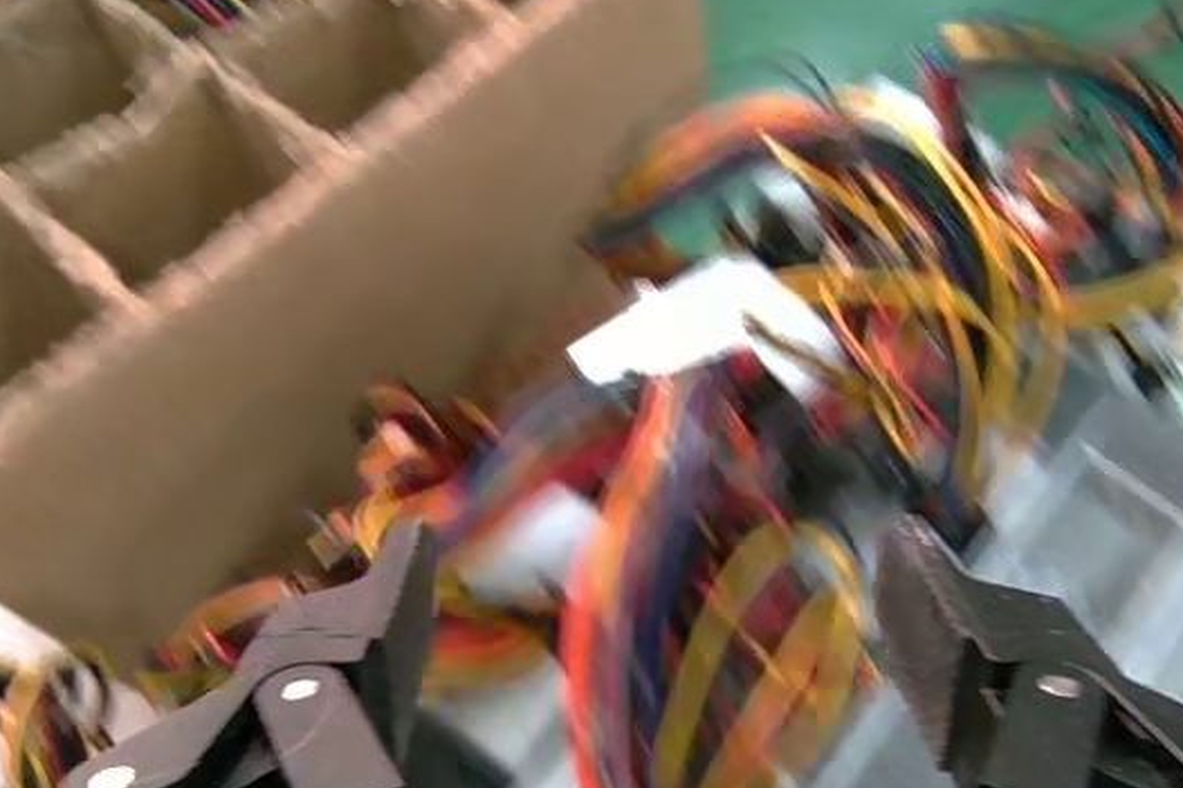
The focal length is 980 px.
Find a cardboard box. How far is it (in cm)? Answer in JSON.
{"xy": [50, 245], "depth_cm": 33.5}
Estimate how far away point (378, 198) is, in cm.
34.9
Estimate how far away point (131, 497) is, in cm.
33.8
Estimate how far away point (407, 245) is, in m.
0.374
